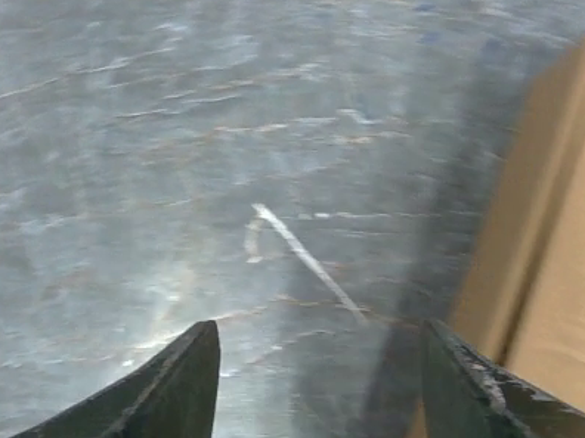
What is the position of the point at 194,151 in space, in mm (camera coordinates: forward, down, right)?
(251, -29, -42)

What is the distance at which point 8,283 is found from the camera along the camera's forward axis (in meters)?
0.248

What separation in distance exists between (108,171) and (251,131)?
6.3 cm

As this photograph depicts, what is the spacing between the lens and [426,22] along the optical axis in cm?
25.3

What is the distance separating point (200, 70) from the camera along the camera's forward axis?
9.96 inches

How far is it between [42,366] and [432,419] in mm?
184

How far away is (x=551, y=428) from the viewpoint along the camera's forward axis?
7.6 centimetres

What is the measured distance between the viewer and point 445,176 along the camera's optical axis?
0.248 meters

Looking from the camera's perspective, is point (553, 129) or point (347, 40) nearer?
point (553, 129)

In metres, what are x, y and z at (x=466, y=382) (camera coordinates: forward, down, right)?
(0.097, 0.028, 0.030)

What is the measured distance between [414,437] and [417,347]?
0.038 meters

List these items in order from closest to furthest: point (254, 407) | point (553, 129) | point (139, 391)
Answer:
point (139, 391) < point (553, 129) < point (254, 407)

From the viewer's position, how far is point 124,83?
0.830 feet

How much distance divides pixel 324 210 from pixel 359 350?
0.062 metres

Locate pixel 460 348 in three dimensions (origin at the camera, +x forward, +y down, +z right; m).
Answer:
(0.117, 0.027, 0.035)

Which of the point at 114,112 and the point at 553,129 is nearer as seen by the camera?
the point at 553,129

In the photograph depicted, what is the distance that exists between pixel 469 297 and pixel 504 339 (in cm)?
4.4

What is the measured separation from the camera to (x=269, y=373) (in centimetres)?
24.3

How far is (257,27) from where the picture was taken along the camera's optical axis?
25.4cm

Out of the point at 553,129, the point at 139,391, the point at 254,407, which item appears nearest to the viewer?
the point at 139,391

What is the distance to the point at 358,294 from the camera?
24.5cm

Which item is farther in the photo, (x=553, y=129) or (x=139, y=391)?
(x=553, y=129)

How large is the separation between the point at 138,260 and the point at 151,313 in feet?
0.076
